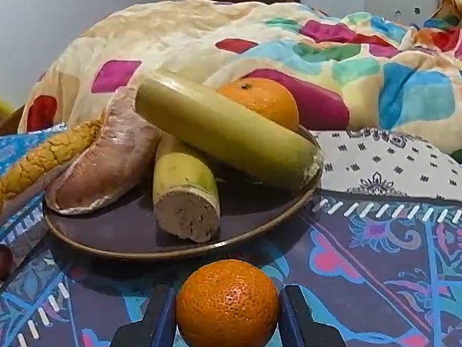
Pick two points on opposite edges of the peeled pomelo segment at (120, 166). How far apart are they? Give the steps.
Physical size ~ 4.2 cm
Edge pixels: (90, 146), (141, 181)
Size in pixels = sqrt((141 - 90)**2 + (181 - 146)**2) = 62 px
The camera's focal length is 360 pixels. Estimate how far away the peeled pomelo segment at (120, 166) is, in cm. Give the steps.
Depth = focal length * physical size / size in pixels = 360 * 4.2 / 62 = 24.4 cm
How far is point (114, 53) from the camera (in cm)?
64.1
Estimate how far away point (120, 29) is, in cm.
69.3
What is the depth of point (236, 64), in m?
0.47
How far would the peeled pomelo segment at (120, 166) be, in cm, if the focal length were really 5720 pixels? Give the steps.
Depth = focal length * physical size / size in pixels = 5720 * 4.2 / 62 = 387.5 cm
